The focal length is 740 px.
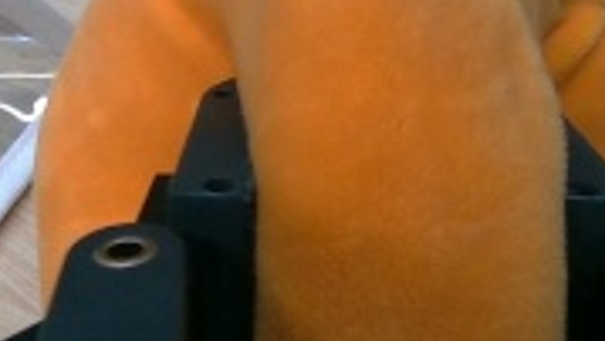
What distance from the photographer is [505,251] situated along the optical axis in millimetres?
69

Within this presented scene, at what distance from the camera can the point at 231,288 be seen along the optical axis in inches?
3.13

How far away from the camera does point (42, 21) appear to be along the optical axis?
20.7cm

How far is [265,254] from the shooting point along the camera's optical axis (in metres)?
0.077

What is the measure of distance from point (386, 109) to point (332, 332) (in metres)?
0.022

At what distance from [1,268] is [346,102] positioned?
0.167 metres

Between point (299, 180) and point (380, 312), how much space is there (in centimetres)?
1.5

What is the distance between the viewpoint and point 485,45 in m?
0.069

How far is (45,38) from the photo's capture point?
0.212 meters

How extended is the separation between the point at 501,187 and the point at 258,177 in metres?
0.025

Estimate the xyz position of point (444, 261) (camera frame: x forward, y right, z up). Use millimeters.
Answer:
(69, 13, -8)

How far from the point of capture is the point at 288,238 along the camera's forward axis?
7.4 cm

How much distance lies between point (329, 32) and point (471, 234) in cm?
2.3

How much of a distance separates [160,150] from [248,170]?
0.174ft

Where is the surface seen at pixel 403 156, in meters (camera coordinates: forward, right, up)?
(0.070, 0.010, 0.001)

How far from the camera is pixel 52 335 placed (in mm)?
63

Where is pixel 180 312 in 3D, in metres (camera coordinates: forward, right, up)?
(0.066, -0.011, -0.012)

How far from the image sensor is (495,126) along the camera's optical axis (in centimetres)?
6.9
